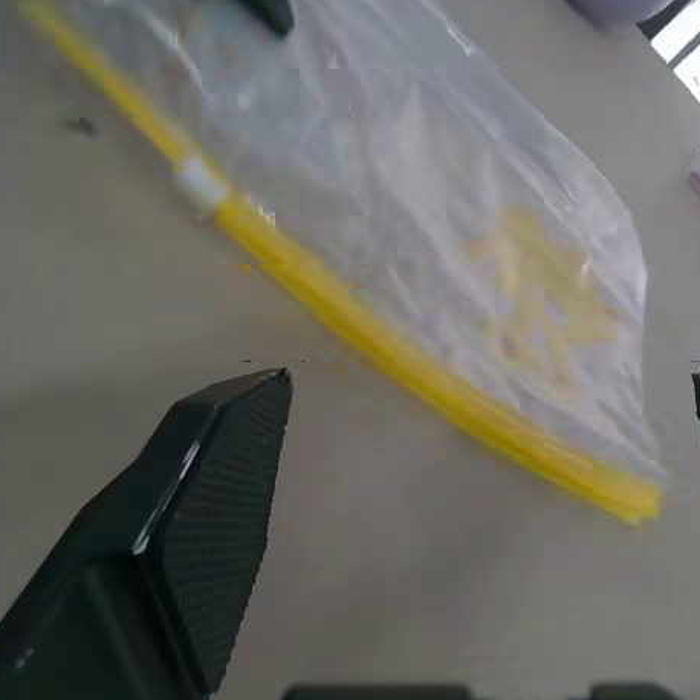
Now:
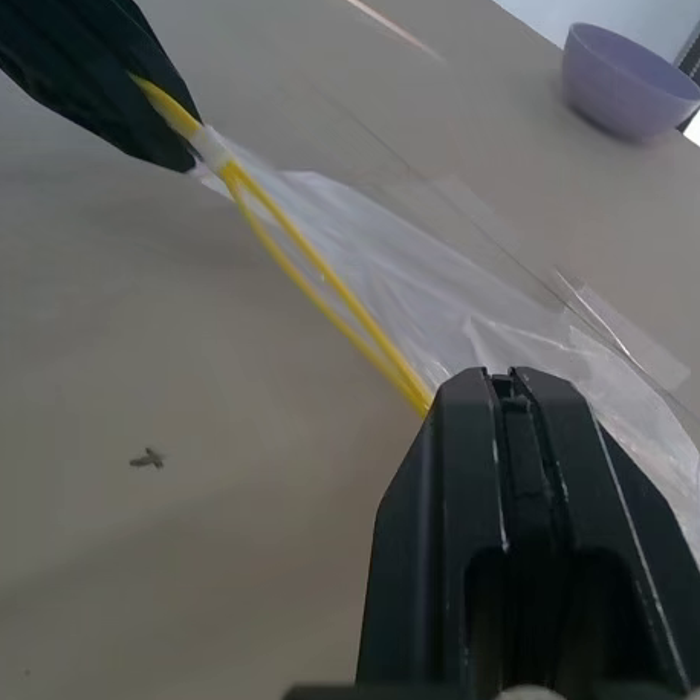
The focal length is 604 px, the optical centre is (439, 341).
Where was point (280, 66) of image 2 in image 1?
out of view
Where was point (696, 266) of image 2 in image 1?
[639, 151]
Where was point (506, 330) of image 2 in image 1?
[465, 142]
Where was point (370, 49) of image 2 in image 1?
out of view
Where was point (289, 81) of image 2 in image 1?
out of view
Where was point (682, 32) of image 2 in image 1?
out of view
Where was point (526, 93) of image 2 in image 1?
out of view
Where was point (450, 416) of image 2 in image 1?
on the gripper
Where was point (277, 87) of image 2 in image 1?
out of view
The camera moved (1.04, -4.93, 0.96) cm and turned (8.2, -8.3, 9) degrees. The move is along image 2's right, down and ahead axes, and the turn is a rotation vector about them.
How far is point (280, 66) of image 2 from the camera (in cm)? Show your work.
Same point in image 1: out of view, so can't triangulate
Estimated depth ≈ 37.1 cm
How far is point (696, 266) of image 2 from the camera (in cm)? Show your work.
Same point in image 1: (639, 151)
Lens distortion: small
Corrected for the turn = (639, 151) rotated by (-8.2, 8.3, -9) degrees = (705, 198)
Shift in y = 198 - 266 = -68 px
Pixels from centre = 198 - 341 = -143 px
Depth = (focal length * move down - pixels from centre * move ahead) / shift = (604 * (-4.93) - (-143) * 0.96) / (-68) = (-2977.72 - (-137.28)) / (-68) = -2840.44 / (-68) = 41.8 cm
